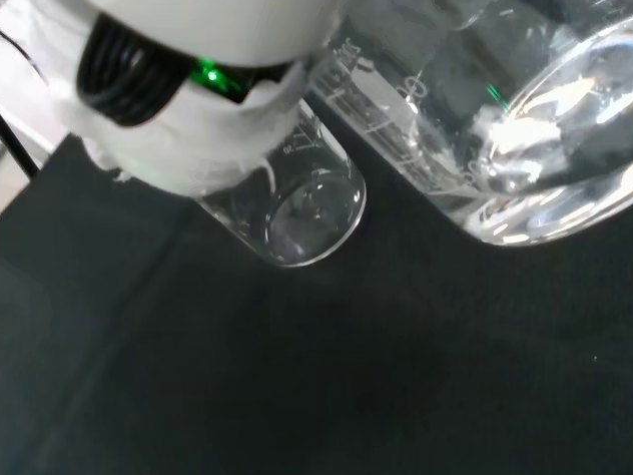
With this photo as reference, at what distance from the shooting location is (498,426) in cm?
19.8

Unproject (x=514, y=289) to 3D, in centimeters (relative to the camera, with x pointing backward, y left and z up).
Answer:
(-22.2, -7.2, -1.9)

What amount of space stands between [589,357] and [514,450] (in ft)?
0.124

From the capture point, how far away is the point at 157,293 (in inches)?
13.23

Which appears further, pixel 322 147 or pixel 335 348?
pixel 322 147

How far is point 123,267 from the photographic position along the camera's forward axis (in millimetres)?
368

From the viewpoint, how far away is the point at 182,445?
26.5 cm

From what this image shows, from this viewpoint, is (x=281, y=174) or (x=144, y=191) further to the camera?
(x=144, y=191)

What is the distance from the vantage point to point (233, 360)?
277mm

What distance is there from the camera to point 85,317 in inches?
14.20

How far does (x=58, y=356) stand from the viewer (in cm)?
35.3

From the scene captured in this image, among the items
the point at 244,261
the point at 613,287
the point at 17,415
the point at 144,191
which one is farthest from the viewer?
the point at 144,191

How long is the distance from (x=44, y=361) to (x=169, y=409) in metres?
0.119

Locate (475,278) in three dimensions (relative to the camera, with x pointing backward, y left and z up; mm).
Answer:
(-233, -60, -15)

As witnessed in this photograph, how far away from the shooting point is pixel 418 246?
25.6 cm

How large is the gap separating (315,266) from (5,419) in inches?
8.13

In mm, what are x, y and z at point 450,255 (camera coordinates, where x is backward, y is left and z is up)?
(-245, -54, -7)

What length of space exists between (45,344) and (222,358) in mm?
146

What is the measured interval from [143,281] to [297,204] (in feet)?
0.364

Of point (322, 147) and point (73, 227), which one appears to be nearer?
point (322, 147)

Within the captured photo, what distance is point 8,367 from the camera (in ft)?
1.230

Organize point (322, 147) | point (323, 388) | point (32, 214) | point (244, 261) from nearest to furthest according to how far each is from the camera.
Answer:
1. point (323, 388)
2. point (322, 147)
3. point (244, 261)
4. point (32, 214)

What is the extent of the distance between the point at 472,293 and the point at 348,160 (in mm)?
95
